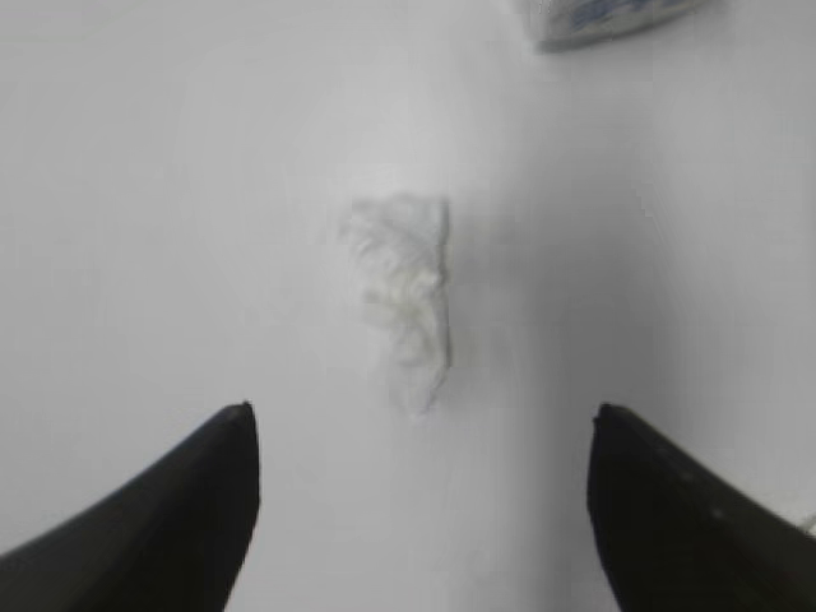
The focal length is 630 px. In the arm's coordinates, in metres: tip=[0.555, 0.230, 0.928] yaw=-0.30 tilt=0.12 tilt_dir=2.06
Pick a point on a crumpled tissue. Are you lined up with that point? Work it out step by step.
Crumpled tissue: pixel (402, 297)
Going straight down, the gripper lands at: (446, 267)
Offset right in the image: about -0.019 m
Offset up in the image: about -0.013 m
Image right, in the arm's axes = (cos(yaw), sin(yaw)) = (cos(-0.30), sin(-0.30)) = (0.955, -0.296)
Image up, in the arm's axes = (-sin(yaw), cos(yaw)) = (0.296, 0.955)
Move = offset right * image right + offset up * image up = -0.019 * (0.955, -0.296) + (-0.013) * (0.296, 0.955) = (-0.022, -0.007) m
Target = tip + move = (0.555, 0.230) + (-0.022, -0.007) = (0.533, 0.223) m
Distance to move = sqrt((-0.022)^2 + (-0.007)^2) = 0.023 m
Lined up (within 0.02 m)? 0.023 >= 0.02, so no
